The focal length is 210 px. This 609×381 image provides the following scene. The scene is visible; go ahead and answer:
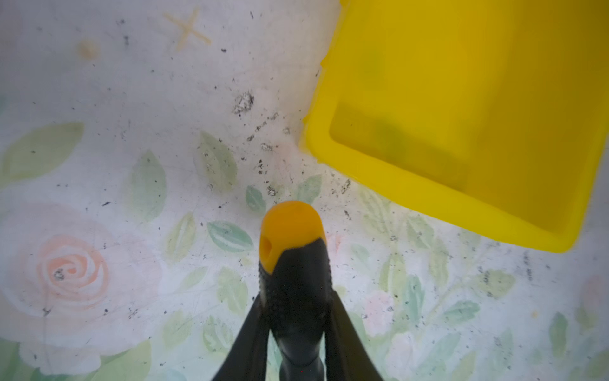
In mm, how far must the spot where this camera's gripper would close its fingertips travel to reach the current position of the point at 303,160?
103

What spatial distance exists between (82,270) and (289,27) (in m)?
0.22

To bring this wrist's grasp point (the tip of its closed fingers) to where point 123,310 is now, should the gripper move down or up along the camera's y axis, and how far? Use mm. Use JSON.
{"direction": "down", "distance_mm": 33}

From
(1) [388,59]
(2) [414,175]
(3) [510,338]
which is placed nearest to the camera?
(2) [414,175]

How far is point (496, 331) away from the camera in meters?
0.22

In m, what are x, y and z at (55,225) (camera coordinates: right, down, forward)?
(-0.161, 0.026, 0.141)

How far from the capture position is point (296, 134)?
0.17m

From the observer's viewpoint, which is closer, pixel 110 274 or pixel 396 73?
pixel 110 274

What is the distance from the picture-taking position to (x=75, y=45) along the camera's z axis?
0.14m

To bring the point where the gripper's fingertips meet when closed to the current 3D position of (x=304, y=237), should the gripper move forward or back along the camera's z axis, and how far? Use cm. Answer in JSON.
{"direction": "back", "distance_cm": 2.4}

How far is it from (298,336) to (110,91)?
179mm

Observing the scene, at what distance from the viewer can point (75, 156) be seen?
14.1 cm

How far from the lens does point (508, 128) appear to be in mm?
174

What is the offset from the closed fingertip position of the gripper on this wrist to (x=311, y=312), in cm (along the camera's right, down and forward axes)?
(0.5, -1.2, -2.4)

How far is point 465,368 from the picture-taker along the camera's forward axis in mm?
216

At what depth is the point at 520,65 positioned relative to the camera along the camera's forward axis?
7.12 inches

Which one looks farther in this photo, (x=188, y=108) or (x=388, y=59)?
(x=388, y=59)

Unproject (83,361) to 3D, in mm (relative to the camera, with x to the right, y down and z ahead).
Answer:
(-150, 116, 150)

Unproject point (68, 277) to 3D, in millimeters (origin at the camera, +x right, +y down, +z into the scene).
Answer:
(-156, 59, 145)

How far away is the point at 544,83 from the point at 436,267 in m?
0.16

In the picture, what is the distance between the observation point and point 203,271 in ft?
0.53

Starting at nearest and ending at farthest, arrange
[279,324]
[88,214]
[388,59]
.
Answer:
[279,324]
[88,214]
[388,59]

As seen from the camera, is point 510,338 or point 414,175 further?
point 510,338

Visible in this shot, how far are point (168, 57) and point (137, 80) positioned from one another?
0.03 metres

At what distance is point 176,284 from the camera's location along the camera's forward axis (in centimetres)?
15.9

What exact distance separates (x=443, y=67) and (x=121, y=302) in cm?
30.7

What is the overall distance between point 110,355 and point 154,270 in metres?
0.06
